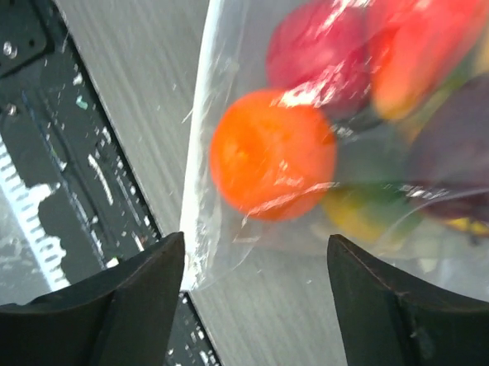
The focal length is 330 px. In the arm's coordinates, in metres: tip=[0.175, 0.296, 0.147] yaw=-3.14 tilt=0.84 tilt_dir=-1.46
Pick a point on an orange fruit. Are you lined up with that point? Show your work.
Orange fruit: pixel (272, 152)
Going straight down, the gripper lands at: (275, 215)
Offset right in the picture ≈ 0.005 m
Offset up in the picture ≈ 0.045 m
Picture right, in the arm's axes = (cos(yaw), sin(yaw)) = (cos(-3.14), sin(-3.14)) = (-1.000, -0.002)
Picture up, in the arm's axes = (-sin(yaw), cos(yaw)) = (0.002, -1.000)
Move = offset right × picture right + offset up × picture up = 0.005 × (-1.000, -0.002) + 0.045 × (0.002, -1.000) = (-0.005, -0.045) m
Goal = tip + move = (0.175, 0.296) + (-0.005, -0.045) = (0.170, 0.251) m
Distance to move = √((-0.005)² + (-0.045)²) = 0.045 m
Lined up (within 0.02 m)? 0.045 ≥ 0.02, so no
